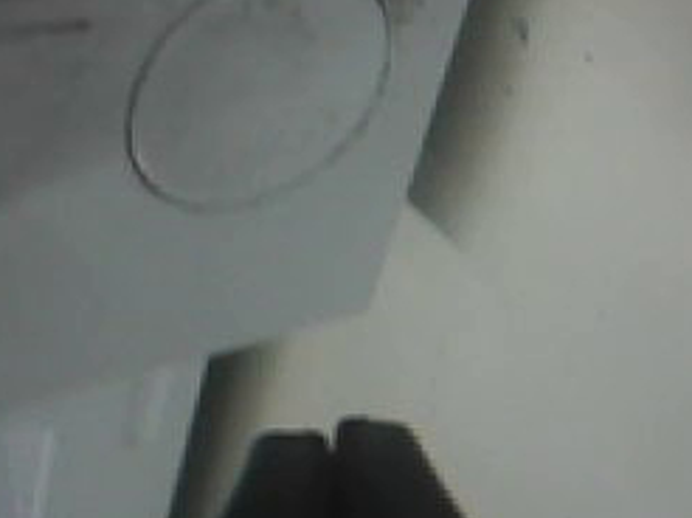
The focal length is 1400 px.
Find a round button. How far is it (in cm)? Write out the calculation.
Pixel: (263, 80)
Opposite edges: (136, 160), (384, 11)
Size in pixels = sqrt((384 - 136)^2 + (160 - 11)^2) = 289 px
Actual size: about 3.4 cm
Depth = focal length * actual size / size in pixels = 1400 * 3.4 / 289 = 16.5 cm
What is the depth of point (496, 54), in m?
0.20
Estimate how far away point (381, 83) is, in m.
0.17
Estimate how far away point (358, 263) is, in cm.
19.5
